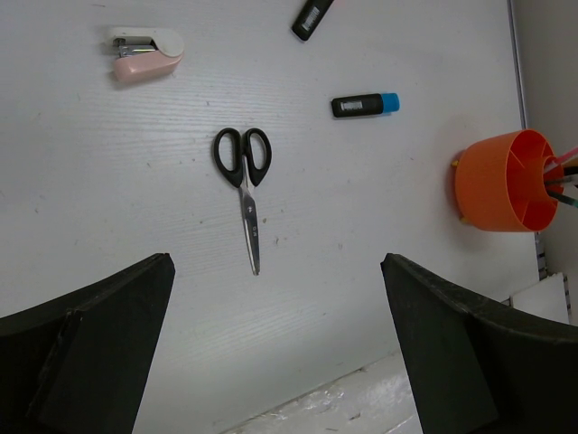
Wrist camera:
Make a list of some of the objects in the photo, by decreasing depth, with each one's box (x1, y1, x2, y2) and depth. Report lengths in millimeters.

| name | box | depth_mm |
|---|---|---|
| orange pen holder | [452, 129, 564, 231] | 469 |
| black highlighter | [331, 93, 400, 118] | 456 |
| black highlighter | [292, 0, 333, 41] | 412 |
| black scissors | [212, 128, 272, 276] | 376 |
| pink white stapler | [107, 27, 184, 83] | 310 |

